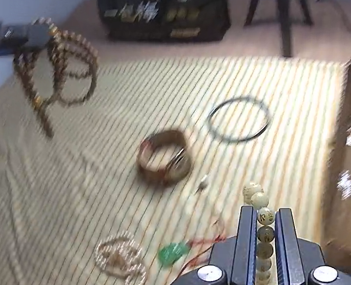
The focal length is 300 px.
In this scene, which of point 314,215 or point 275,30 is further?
point 275,30

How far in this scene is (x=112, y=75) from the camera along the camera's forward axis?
0.46 m

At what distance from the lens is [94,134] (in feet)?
1.26

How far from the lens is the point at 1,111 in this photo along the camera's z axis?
49.3 centimetres

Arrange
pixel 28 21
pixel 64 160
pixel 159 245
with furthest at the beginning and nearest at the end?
pixel 28 21 > pixel 64 160 > pixel 159 245

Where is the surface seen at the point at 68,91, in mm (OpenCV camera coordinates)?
(-181, -80, 470)

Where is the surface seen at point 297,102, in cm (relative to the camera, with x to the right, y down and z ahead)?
(14.2, -4.7, 32.8)

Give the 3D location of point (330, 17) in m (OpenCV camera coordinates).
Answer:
(0.264, -0.226, 0.447)

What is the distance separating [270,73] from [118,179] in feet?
0.77

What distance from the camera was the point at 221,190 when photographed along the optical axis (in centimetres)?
28.3

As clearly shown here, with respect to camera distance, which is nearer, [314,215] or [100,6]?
[314,215]

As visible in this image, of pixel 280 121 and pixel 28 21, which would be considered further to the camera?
pixel 28 21

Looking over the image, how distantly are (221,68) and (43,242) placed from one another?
318 millimetres

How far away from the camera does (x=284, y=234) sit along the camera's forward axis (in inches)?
3.74

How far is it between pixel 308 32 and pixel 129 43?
0.32 m

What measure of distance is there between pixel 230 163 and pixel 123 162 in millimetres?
122

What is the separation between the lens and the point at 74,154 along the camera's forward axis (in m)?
0.37

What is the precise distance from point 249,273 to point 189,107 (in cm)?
30.0

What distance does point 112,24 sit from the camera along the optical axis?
51.9cm

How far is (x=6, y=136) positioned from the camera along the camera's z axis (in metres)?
0.44

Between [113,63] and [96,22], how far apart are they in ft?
0.69

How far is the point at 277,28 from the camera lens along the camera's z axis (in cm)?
45.8

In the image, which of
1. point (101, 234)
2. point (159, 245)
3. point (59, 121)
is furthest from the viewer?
point (59, 121)
